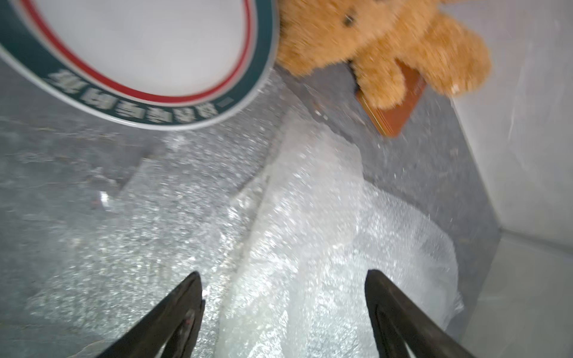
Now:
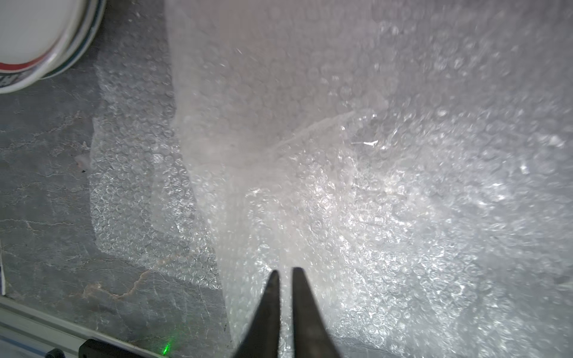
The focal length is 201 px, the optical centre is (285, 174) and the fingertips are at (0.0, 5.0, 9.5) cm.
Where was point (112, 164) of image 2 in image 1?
[139, 211]
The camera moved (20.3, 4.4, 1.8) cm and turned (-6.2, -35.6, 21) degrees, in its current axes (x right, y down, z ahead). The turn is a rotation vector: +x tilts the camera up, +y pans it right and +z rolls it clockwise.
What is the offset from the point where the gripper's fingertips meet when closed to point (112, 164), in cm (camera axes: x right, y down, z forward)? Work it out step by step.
In image 1: (139, 211)
Lens distortion: small
With the camera's turn undone = (139, 211) rotated by (6.2, 35.6, -21) degrees = (297, 204)
Parallax in x = 297 − 112 = 185 px
Pixels from centre = 297 − 285 = 12 px
Depth = (focal length × move right − pixels from centre × move ahead) ÷ parallax = (201 × 20.3 − 12 × 1.8) ÷ 185 = (4080.3 − 21.6) ÷ 185 = 4058.7 ÷ 185 = 21.9 cm
Right of the camera = (x − centre x) × depth ÷ focal length = (112 − 285) × 21.9 ÷ 201 = -18.8 cm
Down from the camera = (y − centre y) × depth ÷ focal length = (164 − 174) × 21.9 ÷ 201 = -1.1 cm
From the fingertips = (right, down, depth) − fingertips = (-18.8, -1.1, 21.9) − (0.0, 5.0, 9.5) = (-18.8, -6.1, 12.4) cm
Between the fingers? no
